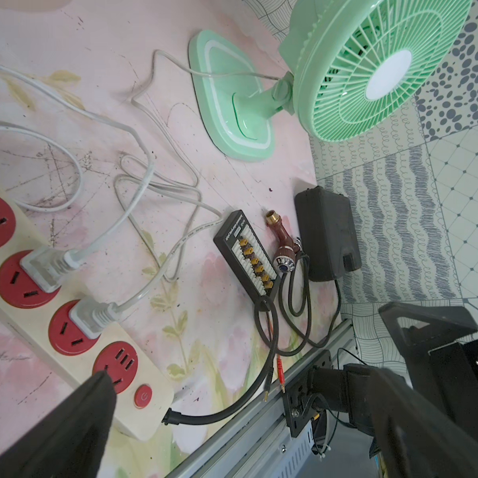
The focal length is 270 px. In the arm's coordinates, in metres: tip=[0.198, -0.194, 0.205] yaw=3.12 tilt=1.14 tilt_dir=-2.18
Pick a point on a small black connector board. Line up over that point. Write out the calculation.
Small black connector board: at (247, 253)
Where the gripper would land: (66, 368)
Gap right in the image ≈ 0.217 m
Gap up in the image ≈ 0.138 m
Image right, in the arm's axes = (cos(yaw), sin(yaw)) = (cos(3.12), sin(3.12)) = (-1.000, 0.022)
Image up, in the arm's axes = (-sin(yaw), cos(yaw)) = (-0.022, -1.000)
Move = gap right * image right + gap up * image up = 0.217 * (-1.000, 0.022) + 0.138 * (-0.022, -1.000) = (-0.220, -0.133) m
Target = tip + move = (0.198, -0.194) + (-0.220, -0.133) = (-0.022, -0.327) m
Length of the move = sqrt((-0.220)^2 + (-0.133)^2) = 0.257 m
Lined up before the move (within 0.02 m)? 0.257 >= 0.02, so no
